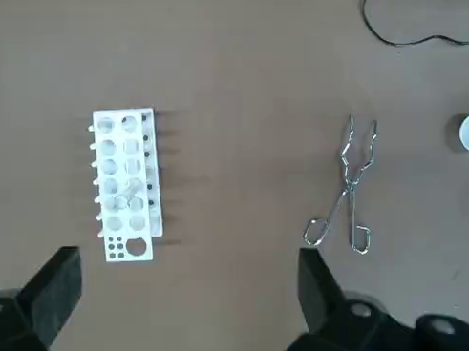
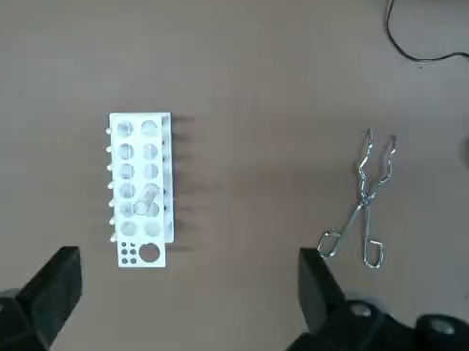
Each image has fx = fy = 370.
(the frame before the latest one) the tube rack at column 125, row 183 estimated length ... 8.8 inches
